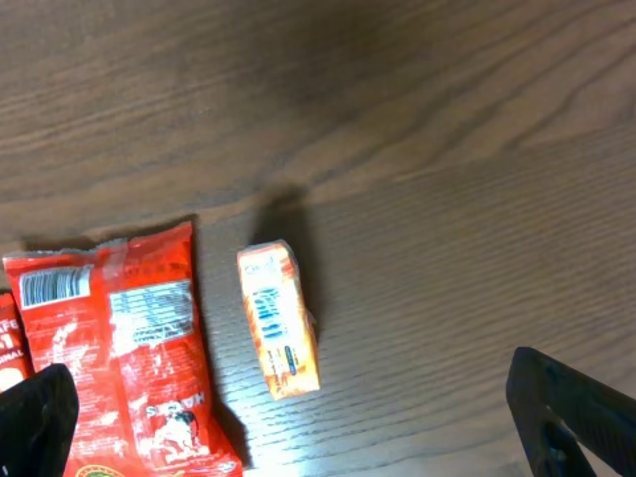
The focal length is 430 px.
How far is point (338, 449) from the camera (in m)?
0.259
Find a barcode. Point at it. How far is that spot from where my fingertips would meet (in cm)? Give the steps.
Where the fingertips would meet: pixel (280, 394), depth ≈ 9.5 cm
Barcode: pixel (53, 285), depth ≈ 23.7 cm
Forward = object depth − fingertip depth = 23.7 − 9.5 = 14.2 cm
Right of the fingertips ≈ -12.6 cm
Down from the fingertips ≈ -0.8 cm
Straight-line distance = √(forward² + right² + down²) = √(14.2² + (-12.6)² + (-0.8)²) = 19.0 cm
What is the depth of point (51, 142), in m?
0.263
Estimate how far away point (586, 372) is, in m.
0.252
